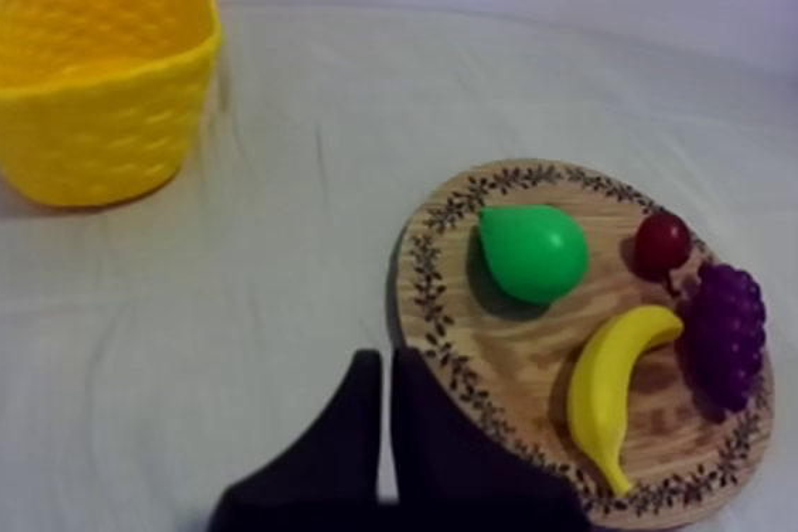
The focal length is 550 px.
Operator: How far is it from the wooden board at (469,371) over to the small red fruit at (664,244)? Report lengths in mm. Tell me briefly.
Robot: Around 194 mm.
